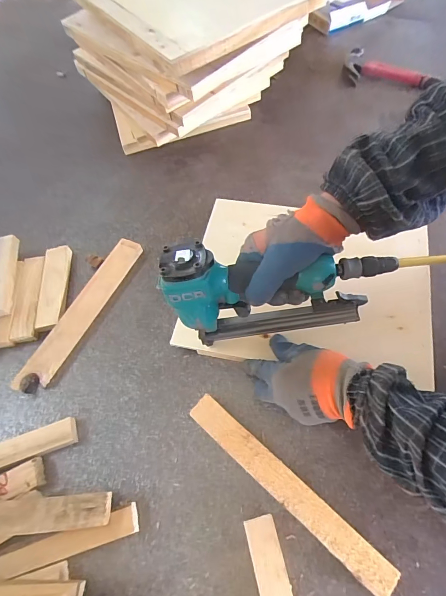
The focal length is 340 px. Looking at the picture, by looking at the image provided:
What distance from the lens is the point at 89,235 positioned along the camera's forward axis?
2.146ft

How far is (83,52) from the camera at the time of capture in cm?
74.8

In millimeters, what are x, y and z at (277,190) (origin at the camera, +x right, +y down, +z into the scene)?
(107, -210, 659)

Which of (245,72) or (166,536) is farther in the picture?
(245,72)

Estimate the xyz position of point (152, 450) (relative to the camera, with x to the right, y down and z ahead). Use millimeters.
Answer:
(-93, 202, 451)

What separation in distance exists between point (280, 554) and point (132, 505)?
18.2cm

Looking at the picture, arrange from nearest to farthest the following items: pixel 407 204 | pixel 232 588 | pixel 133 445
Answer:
pixel 407 204, pixel 232 588, pixel 133 445

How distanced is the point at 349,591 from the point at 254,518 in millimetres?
124

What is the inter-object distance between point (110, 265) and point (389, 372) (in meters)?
0.460

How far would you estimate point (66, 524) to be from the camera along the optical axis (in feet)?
1.268

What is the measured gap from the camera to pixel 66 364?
529mm

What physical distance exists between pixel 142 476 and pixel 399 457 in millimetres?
307

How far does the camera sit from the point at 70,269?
2.020 ft

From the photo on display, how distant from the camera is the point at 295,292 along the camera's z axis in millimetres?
391

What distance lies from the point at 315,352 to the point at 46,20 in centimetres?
142.8

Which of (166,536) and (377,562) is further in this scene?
(166,536)

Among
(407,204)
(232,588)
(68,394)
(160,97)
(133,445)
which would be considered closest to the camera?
(407,204)

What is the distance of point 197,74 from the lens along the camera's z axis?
0.515 metres

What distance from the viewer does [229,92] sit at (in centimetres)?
64.9

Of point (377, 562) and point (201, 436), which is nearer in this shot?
point (377, 562)

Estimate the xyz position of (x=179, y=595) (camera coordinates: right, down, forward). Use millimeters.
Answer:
(-48, 330, 374)

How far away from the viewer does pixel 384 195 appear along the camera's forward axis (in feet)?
1.030

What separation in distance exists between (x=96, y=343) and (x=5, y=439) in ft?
0.569
